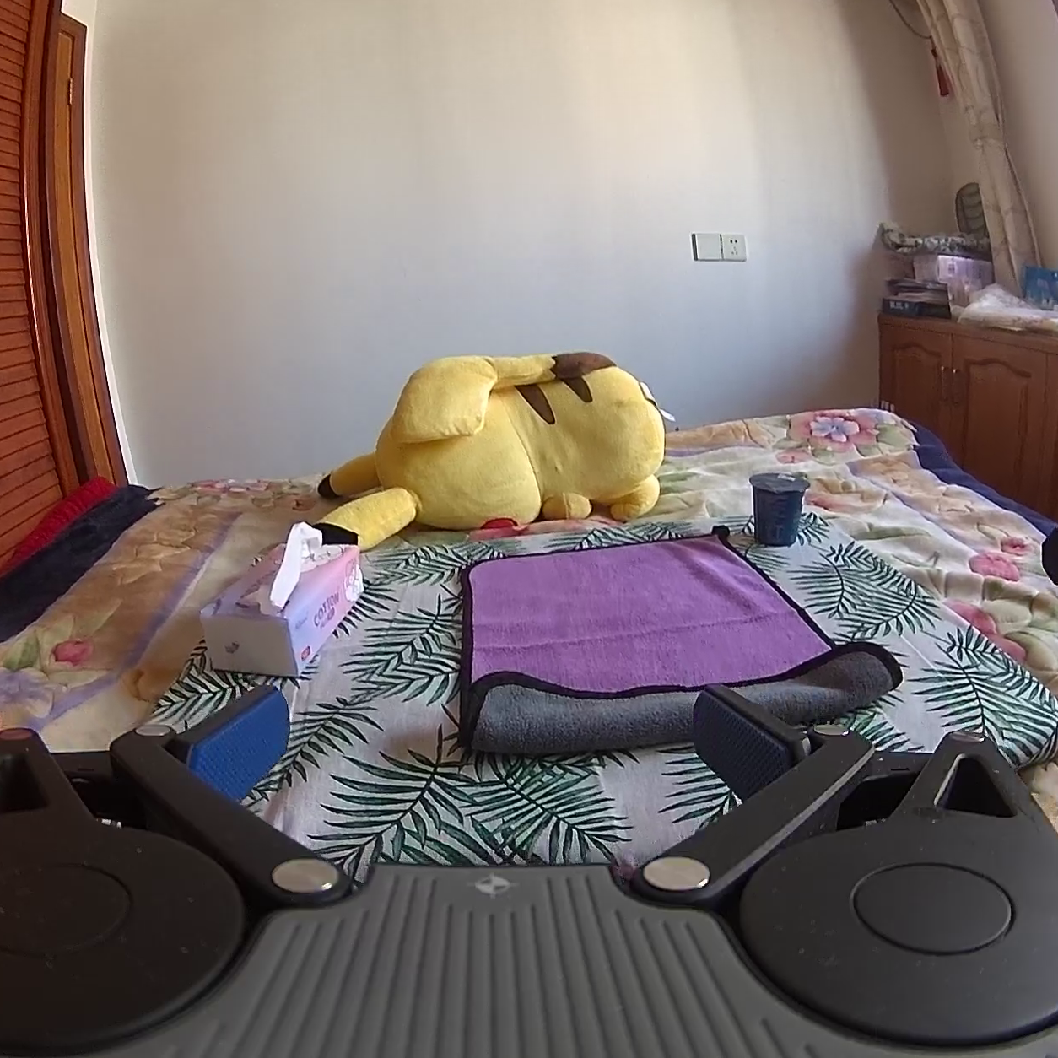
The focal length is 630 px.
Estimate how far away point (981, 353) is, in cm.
121.8
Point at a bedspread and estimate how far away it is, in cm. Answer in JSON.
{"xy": [89, 671], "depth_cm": 48.7}
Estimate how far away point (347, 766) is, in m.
0.356
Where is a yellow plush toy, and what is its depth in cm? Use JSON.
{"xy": [482, 439], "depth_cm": 76.4}
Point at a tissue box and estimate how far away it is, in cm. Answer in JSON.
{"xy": [247, 633], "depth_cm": 45.9}
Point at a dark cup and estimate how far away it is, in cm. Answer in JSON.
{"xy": [777, 492], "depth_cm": 60.2}
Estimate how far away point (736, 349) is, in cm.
172.5
